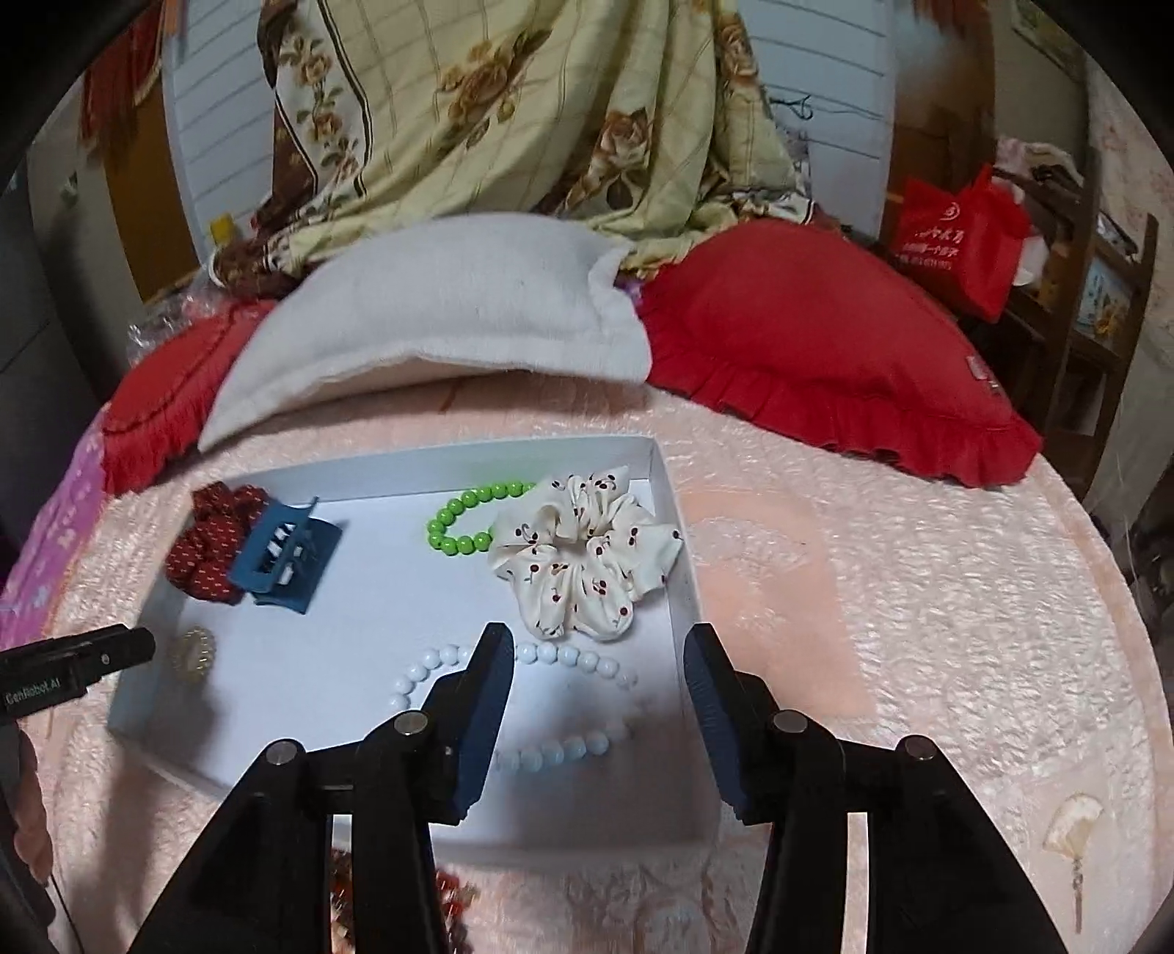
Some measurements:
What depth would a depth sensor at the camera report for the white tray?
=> It's roughly 193 millimeters from the lens.
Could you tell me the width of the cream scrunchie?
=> 72 millimeters
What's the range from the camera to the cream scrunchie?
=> That's 205 millimeters.
